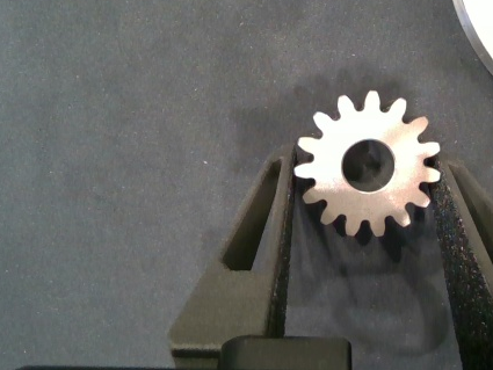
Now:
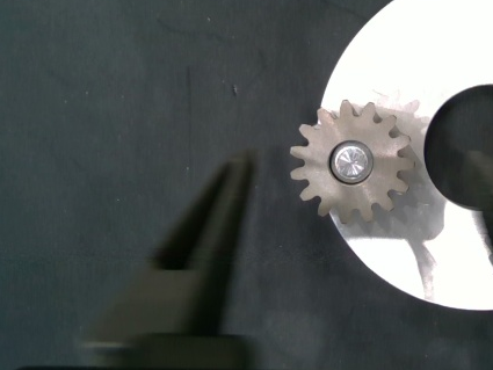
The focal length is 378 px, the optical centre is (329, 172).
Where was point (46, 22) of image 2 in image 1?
out of view
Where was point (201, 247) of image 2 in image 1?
on the gripper
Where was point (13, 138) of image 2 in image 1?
out of view
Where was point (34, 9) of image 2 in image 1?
out of view
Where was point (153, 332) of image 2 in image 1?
on the gripper
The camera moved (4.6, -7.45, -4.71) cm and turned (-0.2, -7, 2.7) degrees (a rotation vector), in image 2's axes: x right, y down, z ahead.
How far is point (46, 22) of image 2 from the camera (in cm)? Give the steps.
Same point in image 1: out of view, so can't triangulate
Depth ≈ 16.1 cm
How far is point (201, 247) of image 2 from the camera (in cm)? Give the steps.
Same point in image 1: it moves with the camera, so can't triangulate
Depth ≈ 8.4 cm
